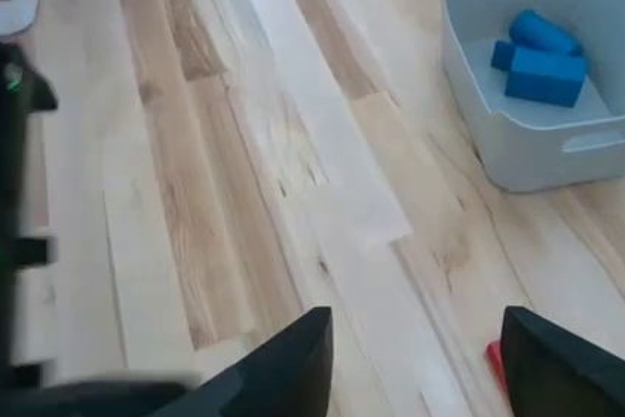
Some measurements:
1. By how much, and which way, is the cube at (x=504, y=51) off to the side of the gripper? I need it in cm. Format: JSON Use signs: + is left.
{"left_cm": -10.5}
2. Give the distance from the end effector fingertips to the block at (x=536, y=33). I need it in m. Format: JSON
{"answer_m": 0.399}
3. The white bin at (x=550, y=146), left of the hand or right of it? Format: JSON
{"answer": "right"}
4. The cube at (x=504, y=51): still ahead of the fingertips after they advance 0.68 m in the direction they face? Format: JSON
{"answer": false}
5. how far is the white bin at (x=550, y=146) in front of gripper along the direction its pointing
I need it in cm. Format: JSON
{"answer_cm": 23.4}
